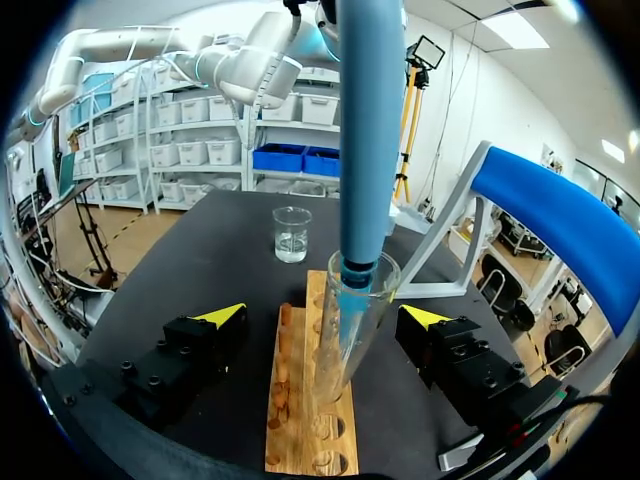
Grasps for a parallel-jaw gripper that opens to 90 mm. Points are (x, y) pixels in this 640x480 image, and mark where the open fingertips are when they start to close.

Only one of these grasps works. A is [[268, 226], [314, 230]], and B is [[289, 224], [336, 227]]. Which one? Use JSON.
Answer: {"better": "A", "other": "finger_hits_object"}

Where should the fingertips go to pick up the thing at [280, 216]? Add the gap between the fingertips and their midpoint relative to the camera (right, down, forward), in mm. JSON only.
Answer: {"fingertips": [[266, 228], [315, 231]], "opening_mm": 87, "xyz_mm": [-58, -7, 365]}

